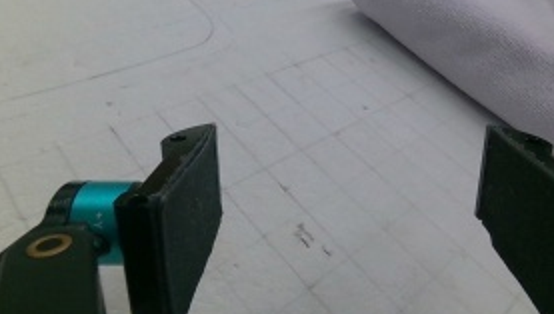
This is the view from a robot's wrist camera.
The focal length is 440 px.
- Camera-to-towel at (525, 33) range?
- approx. 21 cm
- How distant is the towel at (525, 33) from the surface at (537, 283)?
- approx. 18 cm
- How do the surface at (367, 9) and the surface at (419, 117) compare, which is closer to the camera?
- the surface at (419, 117)
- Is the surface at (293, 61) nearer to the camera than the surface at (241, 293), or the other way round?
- the surface at (241, 293)
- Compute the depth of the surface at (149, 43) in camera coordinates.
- approx. 22 cm
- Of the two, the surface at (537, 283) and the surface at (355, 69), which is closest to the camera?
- the surface at (537, 283)
